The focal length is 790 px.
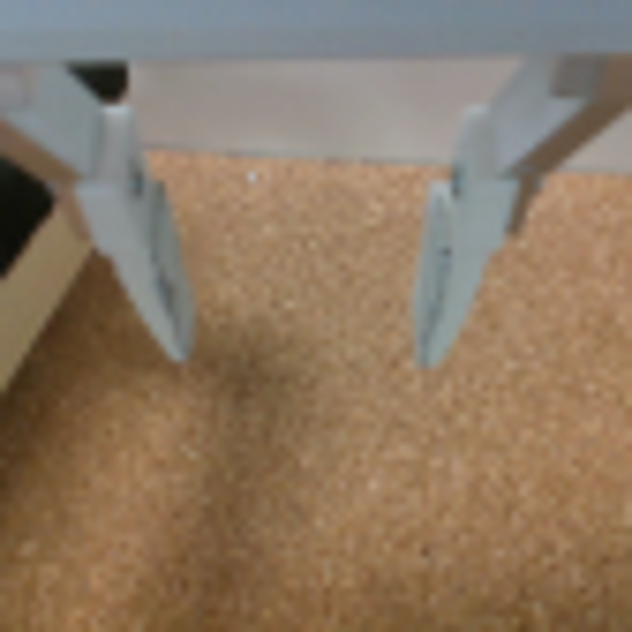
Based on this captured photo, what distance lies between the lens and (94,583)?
290 mm

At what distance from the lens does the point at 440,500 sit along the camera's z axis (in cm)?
30.5

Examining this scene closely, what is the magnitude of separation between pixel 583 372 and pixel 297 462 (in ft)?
0.424

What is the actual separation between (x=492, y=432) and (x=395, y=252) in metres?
0.115

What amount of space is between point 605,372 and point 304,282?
14.5 centimetres

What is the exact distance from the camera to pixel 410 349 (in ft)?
1.169

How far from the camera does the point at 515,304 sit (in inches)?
14.59

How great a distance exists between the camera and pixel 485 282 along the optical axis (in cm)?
38.0

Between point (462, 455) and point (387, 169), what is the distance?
191 mm

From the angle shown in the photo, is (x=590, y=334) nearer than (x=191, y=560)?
No

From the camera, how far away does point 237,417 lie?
336 millimetres

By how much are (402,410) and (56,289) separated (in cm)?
18.4

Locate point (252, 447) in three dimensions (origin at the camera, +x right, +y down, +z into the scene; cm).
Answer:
(-2.9, 5.4, 32.6)

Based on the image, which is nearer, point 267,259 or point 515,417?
point 515,417

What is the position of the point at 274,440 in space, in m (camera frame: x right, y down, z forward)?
(-0.020, 0.051, 0.328)

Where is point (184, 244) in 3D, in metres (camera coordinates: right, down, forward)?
(-0.073, -0.038, 0.414)

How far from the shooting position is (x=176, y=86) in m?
0.471

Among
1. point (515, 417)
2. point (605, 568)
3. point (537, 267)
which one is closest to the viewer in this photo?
point (605, 568)

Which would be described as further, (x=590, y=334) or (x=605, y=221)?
(x=605, y=221)

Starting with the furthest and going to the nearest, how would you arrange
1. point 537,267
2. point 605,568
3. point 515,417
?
point 537,267, point 515,417, point 605,568

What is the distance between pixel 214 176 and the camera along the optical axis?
452 millimetres

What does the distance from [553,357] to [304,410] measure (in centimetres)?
11.2

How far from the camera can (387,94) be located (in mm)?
464
